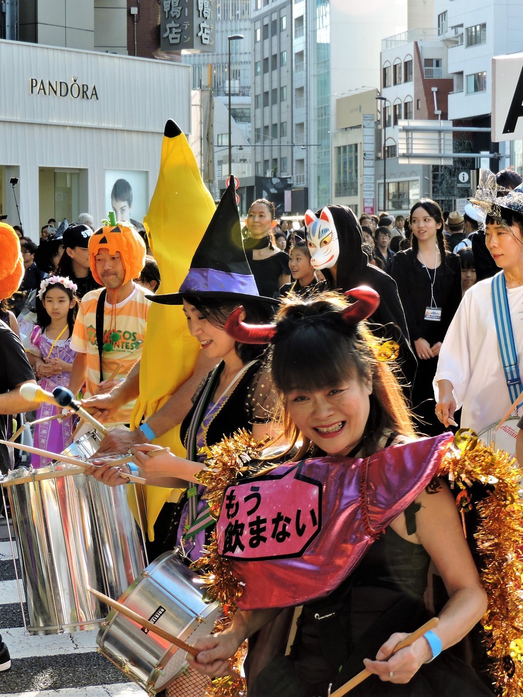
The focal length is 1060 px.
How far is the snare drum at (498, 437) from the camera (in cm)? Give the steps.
Opposite edges: (477, 434), (517, 434)
Actual size ~ 18.9 cm
Size in the image = 517 - 477 = 40 px
Distance from the camera = focal length * actual size / size in the image = 1060 * 18.9 / 40 = 500.9 cm
